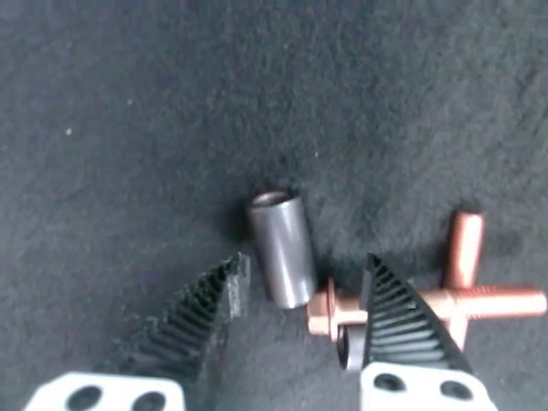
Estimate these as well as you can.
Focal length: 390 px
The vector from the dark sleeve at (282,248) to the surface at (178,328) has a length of 5.4 cm.
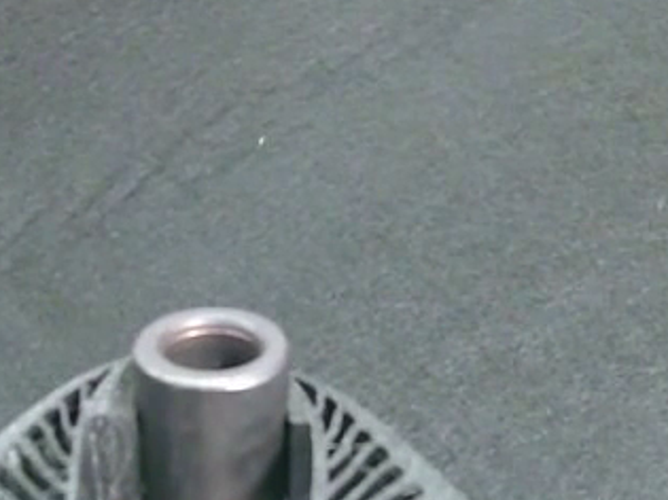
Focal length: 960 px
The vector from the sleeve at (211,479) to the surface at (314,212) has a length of 12.3 cm.
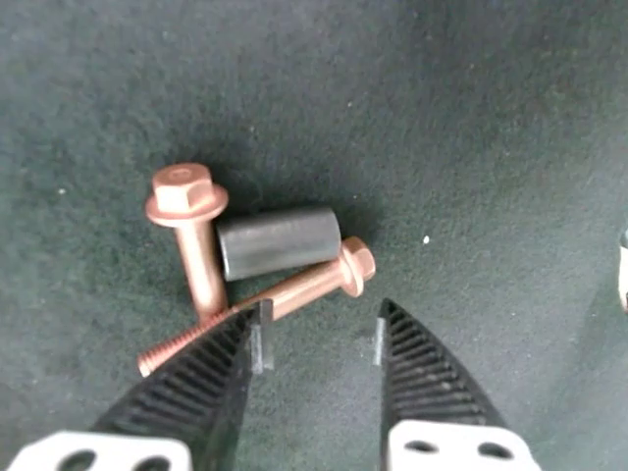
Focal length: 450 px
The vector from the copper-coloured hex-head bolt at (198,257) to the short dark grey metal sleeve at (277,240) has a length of 2.4 cm.
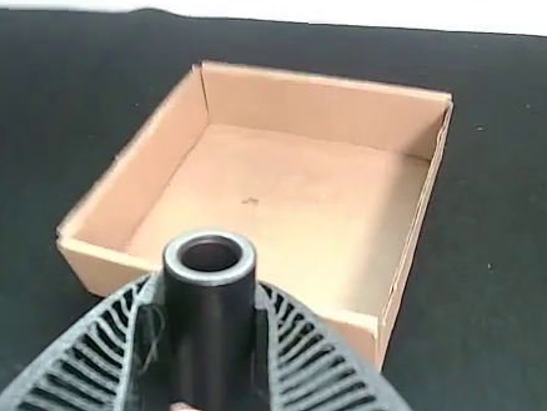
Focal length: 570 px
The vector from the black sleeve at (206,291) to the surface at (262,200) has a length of 22.2 cm.
